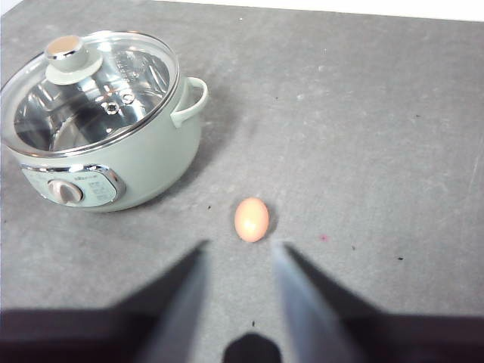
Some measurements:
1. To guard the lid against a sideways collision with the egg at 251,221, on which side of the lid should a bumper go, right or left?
right
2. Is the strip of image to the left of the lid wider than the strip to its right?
no
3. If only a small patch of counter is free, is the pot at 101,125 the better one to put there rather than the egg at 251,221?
no
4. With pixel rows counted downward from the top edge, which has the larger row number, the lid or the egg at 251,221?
the egg
